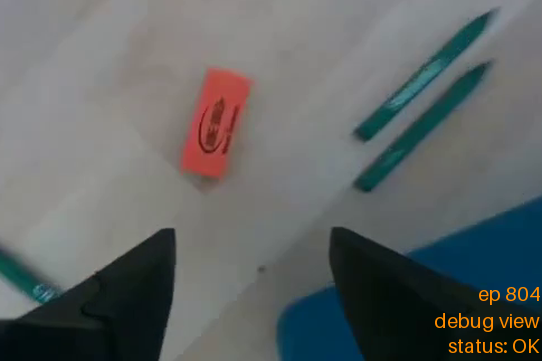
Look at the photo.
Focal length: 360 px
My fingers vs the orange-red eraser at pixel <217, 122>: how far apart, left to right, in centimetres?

left 1.2 cm

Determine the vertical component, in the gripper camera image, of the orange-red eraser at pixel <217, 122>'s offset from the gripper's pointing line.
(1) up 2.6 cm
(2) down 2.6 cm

(1) up 2.6 cm

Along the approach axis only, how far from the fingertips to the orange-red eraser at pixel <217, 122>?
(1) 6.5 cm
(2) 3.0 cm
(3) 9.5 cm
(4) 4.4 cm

(1) 6.5 cm

